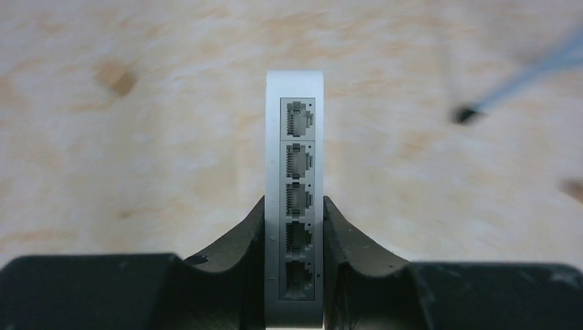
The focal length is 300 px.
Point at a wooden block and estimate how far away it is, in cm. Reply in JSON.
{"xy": [114, 75], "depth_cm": 32.0}
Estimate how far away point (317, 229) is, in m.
0.110
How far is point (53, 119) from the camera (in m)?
0.329
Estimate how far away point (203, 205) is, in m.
0.314
